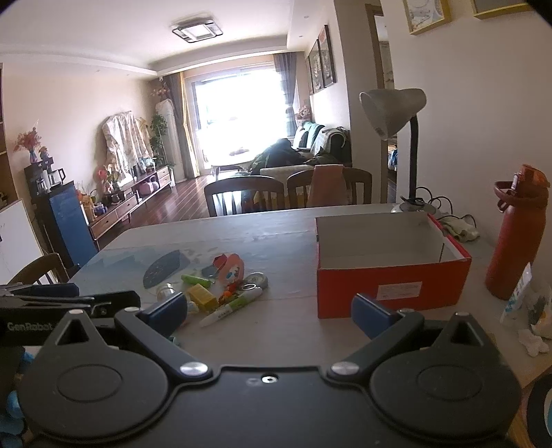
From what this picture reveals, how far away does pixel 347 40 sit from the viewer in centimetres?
168.6

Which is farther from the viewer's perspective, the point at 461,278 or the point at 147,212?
the point at 147,212

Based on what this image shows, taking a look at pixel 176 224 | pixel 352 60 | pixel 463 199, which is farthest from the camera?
pixel 352 60

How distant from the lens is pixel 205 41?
321.1 cm

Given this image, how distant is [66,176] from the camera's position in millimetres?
2258

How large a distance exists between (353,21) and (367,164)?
4.565 feet

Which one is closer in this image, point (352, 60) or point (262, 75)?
point (352, 60)

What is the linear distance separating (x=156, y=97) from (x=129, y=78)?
83.0 centimetres

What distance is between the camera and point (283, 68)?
410.0cm

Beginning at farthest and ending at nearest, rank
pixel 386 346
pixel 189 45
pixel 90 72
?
pixel 189 45, pixel 90 72, pixel 386 346

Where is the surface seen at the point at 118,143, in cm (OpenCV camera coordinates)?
(-226.9, -136.1, 315.0)

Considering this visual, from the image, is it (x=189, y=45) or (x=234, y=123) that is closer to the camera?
(x=189, y=45)

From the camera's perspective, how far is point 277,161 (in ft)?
7.95

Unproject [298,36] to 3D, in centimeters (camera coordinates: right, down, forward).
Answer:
(39.6, -297.0, 297.0)

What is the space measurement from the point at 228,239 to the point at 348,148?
181.9 cm

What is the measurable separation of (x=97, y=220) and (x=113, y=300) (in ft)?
9.92

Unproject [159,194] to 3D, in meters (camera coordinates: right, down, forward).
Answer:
(-2.072, -0.752, 4.389)

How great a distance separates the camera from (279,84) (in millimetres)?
4319

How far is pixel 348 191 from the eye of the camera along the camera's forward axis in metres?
1.32

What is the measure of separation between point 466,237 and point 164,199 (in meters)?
4.46

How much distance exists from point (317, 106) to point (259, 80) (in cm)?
153.0

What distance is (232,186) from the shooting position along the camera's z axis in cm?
133.4

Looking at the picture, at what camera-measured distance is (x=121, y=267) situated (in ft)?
2.21
